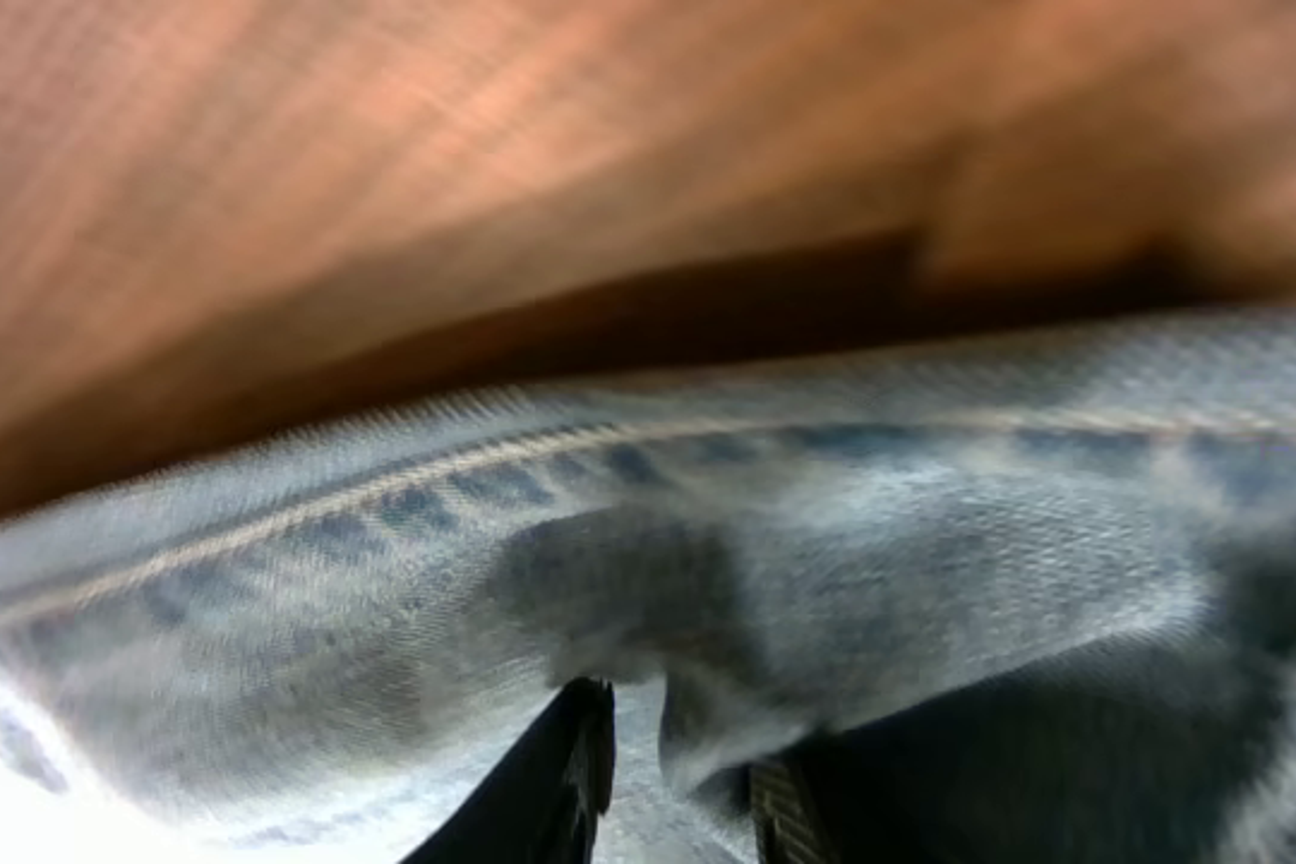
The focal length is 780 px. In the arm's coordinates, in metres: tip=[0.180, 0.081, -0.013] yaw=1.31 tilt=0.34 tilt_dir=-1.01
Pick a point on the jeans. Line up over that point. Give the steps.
Jeans: at (1081, 538)
Spot straight below the gripper: (679, 715)
Offset right in the image ~ 0.032 m
Offset up in the image ~ 0.044 m
Image right, in the arm's axes = (cos(yaw), sin(yaw)) = (cos(1.31), sin(1.31)) = (0.258, 0.966)
Image up, in the arm's axes = (-sin(yaw), cos(yaw)) = (-0.966, 0.258)
Move = offset right * image right + offset up * image up = 0.032 * (0.258, 0.966) + 0.044 * (-0.966, 0.258) = (-0.034, 0.042) m
Goal = tip + move = (0.180, 0.081) + (-0.034, 0.042) = (0.146, 0.123) m
Length of the move = sqrt((-0.034)**2 + 0.042**2) = 0.054 m
Lined up before the move (within 0.02 m)? 0.054 >= 0.02, so no
